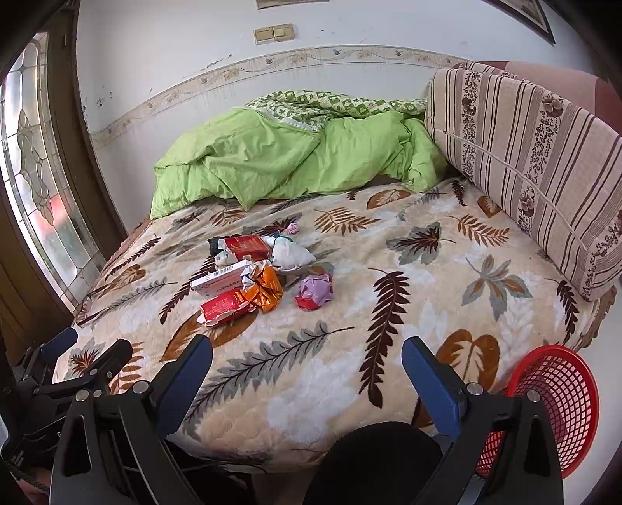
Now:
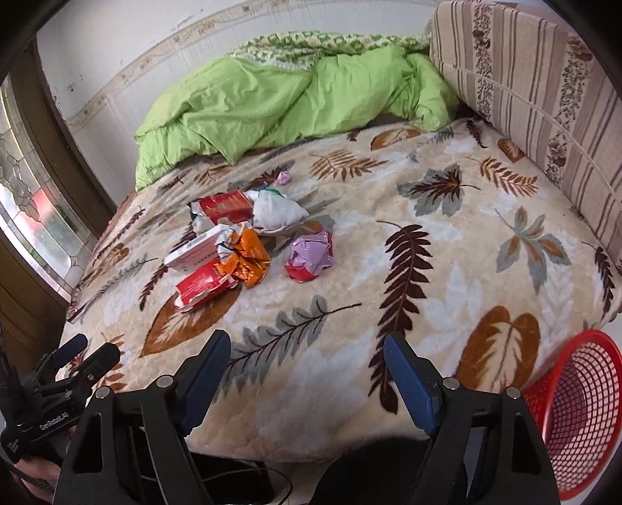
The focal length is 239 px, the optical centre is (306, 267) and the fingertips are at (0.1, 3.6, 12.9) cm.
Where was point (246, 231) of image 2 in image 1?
[267, 267]
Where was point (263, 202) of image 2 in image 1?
[282, 246]
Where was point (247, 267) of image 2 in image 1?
[265, 296]
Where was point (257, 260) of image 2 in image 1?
[273, 291]
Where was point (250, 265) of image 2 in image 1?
[268, 294]
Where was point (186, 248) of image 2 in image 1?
[212, 276]
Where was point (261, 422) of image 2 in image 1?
[271, 415]
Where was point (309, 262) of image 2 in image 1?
[316, 295]
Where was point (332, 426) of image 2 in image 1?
[330, 417]
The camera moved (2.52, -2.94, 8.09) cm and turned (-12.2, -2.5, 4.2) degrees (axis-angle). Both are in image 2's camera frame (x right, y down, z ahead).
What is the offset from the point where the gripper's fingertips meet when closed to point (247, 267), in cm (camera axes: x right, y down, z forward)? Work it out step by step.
Match in image 1: (265, 296)
Lens distortion: small
With the camera's turn undone = (265, 296) rotated by (12.2, 2.5, -4.2) degrees = (276, 247)
Disparity in x = 276 - 247 = 29 px
Pixels from centre = 276 - 306 = -30 px
Depth = (focal length * move right - pixels from centre * move ahead) / disparity = (239 * 2.52 - (-30) * 8.09) / 29 = (602.28 - (-242.7)) / 29 = 844.98 / 29 = 29.1 cm
Right of the camera: about -7.4 cm
Down from the camera: about 0.0 cm
From the fingertips = (right, down, depth) - fingertips = (-7.4, 0.0, 29.1) - (0.1, 3.6, 12.9) = (-7.5, -3.6, 16.2) cm
Between the fingers? no
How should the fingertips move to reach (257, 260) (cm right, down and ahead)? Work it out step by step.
Match in image 1: (273, 291)
Lens distortion: small
With the camera's turn undone = (273, 291) rotated by (12.2, 2.5, -4.2) degrees = (284, 242)
Disparity in x = 284 - 257 = 27 px
Pixels from centre = 284 - 306 = -22 px
Depth = (focal length * move right - pixels from centre * move ahead) / disparity = (239 * 2.52 - (-22) * 8.09) / 27 = (602.28 - (-177.98)) / 27 = 780.26 / 27 = 28.9 cm
Right of the camera: about -6.1 cm
Down from the camera: about -1.0 cm
From the fingertips = (right, down, depth) - fingertips = (-6.1, -1.0, 28.9) - (0.1, 3.6, 12.9) = (-6.2, -4.6, 16.0) cm
Between the fingers? no
